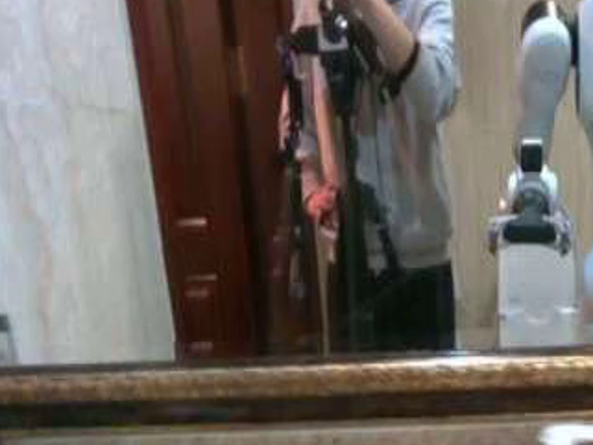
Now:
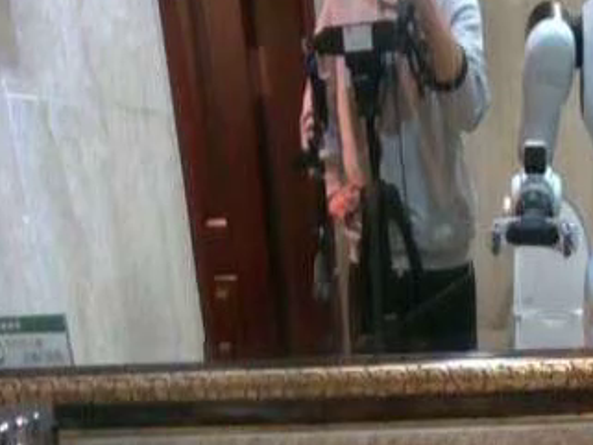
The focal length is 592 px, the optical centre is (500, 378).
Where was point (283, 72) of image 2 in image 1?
[262, 72]
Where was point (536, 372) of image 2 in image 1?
[475, 371]
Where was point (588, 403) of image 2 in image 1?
[532, 402]
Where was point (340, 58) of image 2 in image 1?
[316, 57]
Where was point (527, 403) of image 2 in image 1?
[469, 402]
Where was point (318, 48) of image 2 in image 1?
[294, 48]
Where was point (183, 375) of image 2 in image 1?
[126, 375]
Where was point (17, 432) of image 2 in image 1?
out of view
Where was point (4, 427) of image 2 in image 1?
out of view
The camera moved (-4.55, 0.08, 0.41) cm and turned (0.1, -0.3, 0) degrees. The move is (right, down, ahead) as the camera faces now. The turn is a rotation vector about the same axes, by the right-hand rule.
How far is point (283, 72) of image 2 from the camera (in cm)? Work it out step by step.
Same point in image 1: (262, 72)
Lens distortion: small, but non-square pixels can throw off triangulation
Depth by eye ≈ 148.0 cm
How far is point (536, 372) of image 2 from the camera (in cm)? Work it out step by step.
Same point in image 1: (475, 371)
Lens distortion: small
Without the rotation = (475, 371) rotated by (-0.1, 0.3, 0) degrees = (478, 372)
Shift in x = 478 − 536 = -58 px
Pixels from centre = 478 − 500 = -22 px
Depth = (focal length × move right − pixels from centre × move ahead) / shift = (592 × (-4.55) − (-22) × 0.41) / (-58) = (-2693.6 − (-9.02)) / (-58) = -2684.58 / (-58) = 46.3 cm
